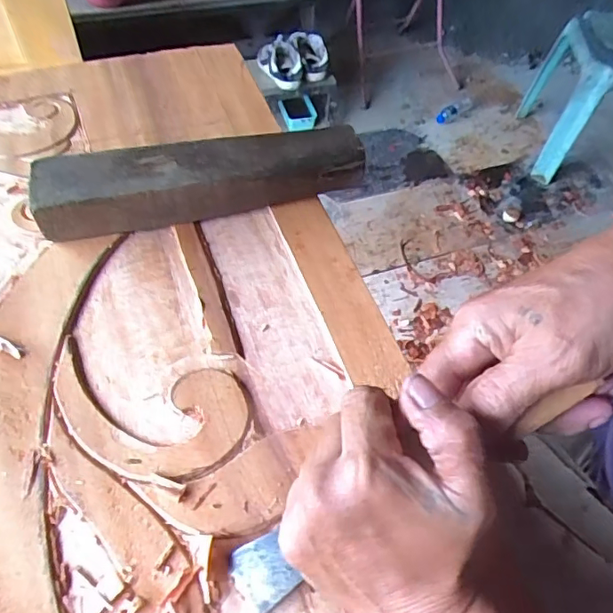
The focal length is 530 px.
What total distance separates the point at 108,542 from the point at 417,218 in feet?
5.222

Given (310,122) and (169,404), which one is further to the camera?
(310,122)

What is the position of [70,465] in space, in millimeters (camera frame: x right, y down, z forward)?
(-143, 97, 320)

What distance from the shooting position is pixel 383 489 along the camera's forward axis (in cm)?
23.5

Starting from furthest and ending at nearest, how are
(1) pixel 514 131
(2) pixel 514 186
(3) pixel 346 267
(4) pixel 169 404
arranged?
(1) pixel 514 131 → (2) pixel 514 186 → (3) pixel 346 267 → (4) pixel 169 404

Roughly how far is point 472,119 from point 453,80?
0.234m

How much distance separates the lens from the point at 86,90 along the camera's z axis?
0.523m

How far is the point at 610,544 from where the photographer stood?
0.345 metres

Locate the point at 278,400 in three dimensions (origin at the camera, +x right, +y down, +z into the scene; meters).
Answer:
(-0.019, 0.064, 0.360)

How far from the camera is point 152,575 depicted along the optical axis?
290mm

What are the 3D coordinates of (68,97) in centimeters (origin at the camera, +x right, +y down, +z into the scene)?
(-23.2, -20.4, 51.3)

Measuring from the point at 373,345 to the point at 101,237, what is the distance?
0.753 ft

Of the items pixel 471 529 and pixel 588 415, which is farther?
pixel 588 415

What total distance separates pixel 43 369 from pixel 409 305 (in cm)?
129.0

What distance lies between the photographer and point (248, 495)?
31.9 centimetres

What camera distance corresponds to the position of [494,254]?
1690 mm

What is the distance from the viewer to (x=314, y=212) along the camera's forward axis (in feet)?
1.497

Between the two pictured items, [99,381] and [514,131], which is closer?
[99,381]

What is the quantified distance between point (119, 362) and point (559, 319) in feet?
0.913

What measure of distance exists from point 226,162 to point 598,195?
1859mm

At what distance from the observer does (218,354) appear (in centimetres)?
37.3

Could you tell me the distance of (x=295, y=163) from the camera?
0.426 metres

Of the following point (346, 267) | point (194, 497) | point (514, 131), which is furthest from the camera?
point (514, 131)
